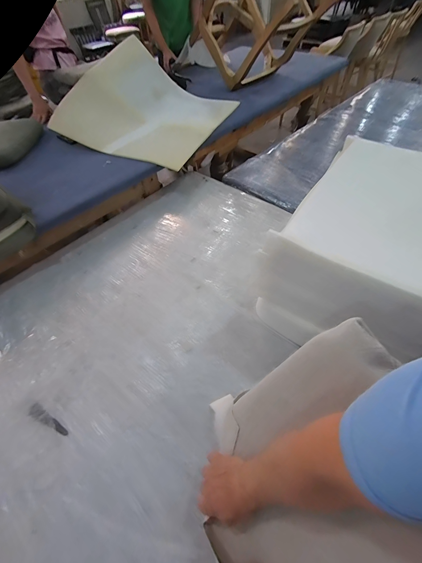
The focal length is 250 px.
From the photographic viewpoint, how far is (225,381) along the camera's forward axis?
665 millimetres

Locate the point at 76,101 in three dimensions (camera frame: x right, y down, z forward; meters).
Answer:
(-0.622, -0.830, 1.174)

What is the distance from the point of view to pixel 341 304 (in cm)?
50.3

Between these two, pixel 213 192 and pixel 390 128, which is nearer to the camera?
pixel 213 192

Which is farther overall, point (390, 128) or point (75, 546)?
point (390, 128)

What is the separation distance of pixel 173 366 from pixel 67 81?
1.621 meters

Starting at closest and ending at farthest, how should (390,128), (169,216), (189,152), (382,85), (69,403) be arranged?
(69,403), (169,216), (189,152), (390,128), (382,85)

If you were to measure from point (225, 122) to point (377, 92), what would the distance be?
4.566ft

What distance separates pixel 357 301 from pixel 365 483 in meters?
0.323

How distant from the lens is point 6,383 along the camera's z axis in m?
0.690

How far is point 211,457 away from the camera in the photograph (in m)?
0.528

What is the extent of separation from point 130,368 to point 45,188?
0.835 meters

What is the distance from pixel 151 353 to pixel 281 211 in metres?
0.755

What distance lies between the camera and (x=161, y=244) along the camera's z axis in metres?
0.995

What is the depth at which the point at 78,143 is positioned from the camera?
4.075 feet

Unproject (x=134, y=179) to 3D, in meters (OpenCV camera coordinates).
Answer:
(-0.337, -0.449, 1.121)

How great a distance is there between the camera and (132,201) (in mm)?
1156

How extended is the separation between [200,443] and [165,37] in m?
2.627

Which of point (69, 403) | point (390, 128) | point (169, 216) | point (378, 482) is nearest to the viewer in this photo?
point (378, 482)

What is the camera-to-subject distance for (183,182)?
1223 millimetres

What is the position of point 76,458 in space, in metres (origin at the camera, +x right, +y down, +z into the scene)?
(-0.308, 0.406, 0.582)

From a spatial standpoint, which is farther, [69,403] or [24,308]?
[24,308]

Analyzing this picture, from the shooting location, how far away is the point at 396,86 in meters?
1.867
